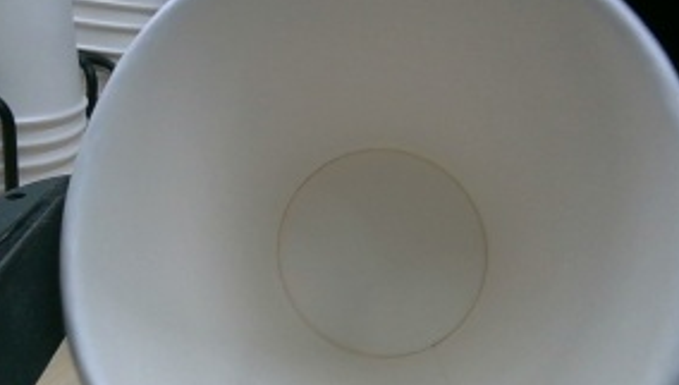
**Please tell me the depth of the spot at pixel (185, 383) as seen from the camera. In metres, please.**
0.082 metres

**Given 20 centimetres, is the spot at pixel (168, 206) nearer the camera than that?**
Yes

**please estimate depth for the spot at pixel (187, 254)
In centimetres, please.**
9.2 centimetres

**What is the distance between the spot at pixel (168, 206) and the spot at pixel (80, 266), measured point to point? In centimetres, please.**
1.9 centimetres

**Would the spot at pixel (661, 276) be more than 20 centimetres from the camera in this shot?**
No

